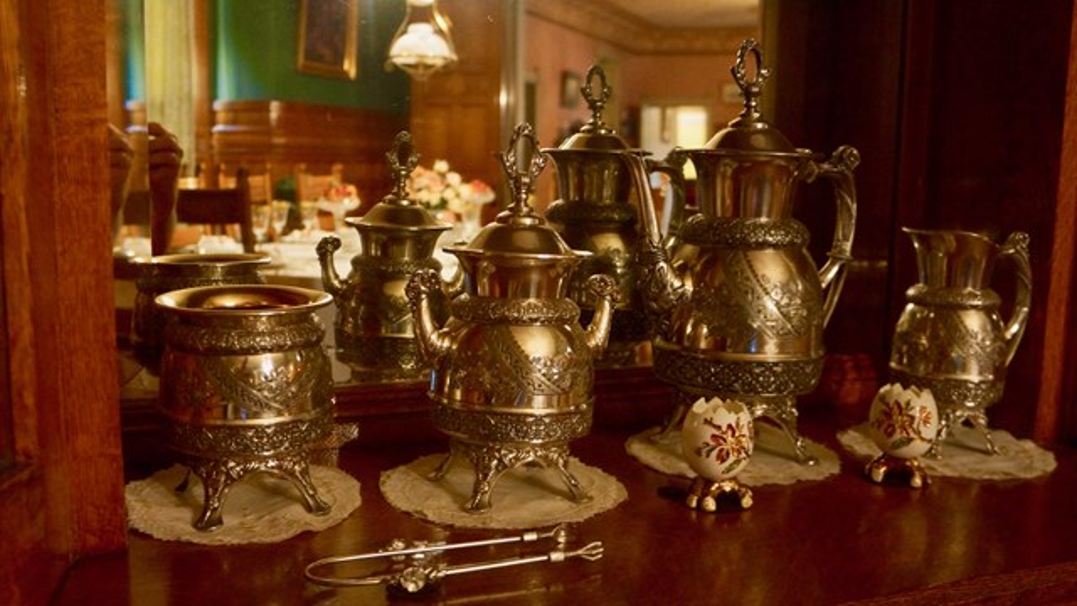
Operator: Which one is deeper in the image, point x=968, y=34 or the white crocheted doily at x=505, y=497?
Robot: Point x=968, y=34.
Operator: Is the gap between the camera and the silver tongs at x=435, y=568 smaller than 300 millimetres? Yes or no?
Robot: No.
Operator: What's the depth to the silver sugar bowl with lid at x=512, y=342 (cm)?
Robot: 88.6 centimetres.
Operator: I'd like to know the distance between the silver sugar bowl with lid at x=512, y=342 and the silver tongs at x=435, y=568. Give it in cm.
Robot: 13.5 centimetres.
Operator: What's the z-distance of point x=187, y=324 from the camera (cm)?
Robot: 85.5 centimetres.
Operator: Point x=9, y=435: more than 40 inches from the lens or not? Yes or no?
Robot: No.
